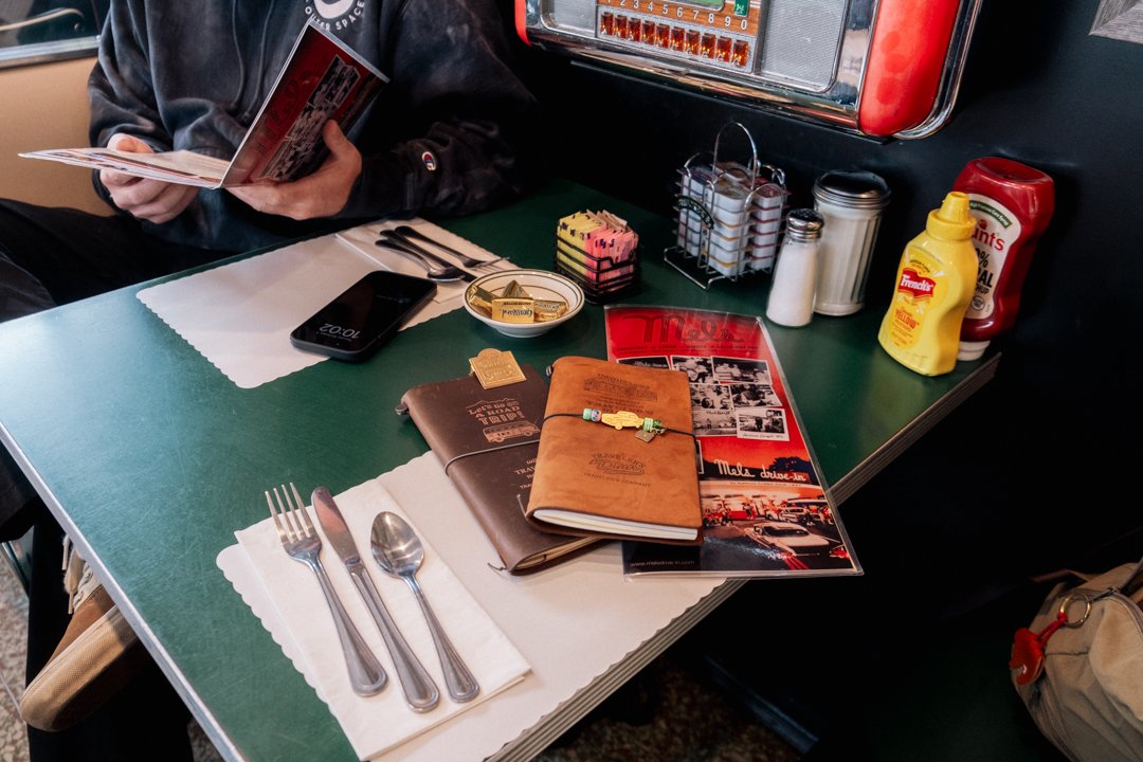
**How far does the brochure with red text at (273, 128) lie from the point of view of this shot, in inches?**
33.2 in

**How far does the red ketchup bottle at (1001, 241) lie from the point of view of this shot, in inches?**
30.9 in

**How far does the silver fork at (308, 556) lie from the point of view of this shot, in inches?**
25.1 in

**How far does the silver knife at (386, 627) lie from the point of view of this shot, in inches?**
23.3 in

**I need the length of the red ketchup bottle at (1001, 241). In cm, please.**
17.8 cm

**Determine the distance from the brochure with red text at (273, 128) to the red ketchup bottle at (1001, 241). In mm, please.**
694 mm

